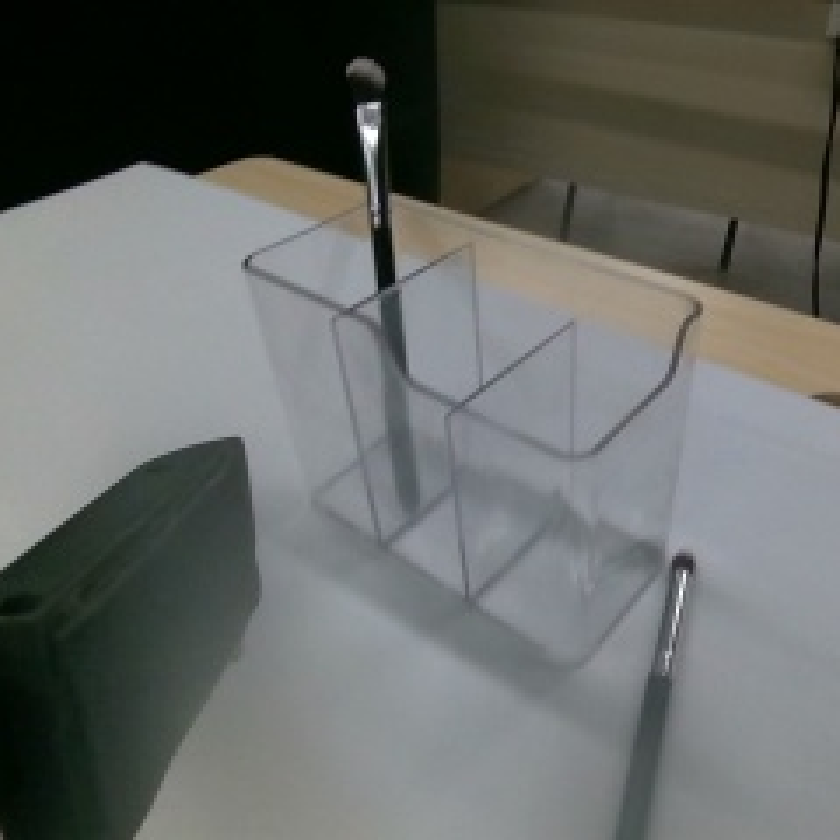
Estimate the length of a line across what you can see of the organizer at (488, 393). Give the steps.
True size ≈ 13.2 cm
Edges: (275, 370), (672, 493)
Size in pixels = sqrt((672 - 275)^2 + (493 - 370)^2) = 416 px
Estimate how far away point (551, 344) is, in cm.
22.8
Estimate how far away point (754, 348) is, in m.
0.406
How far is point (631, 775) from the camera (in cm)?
20.1
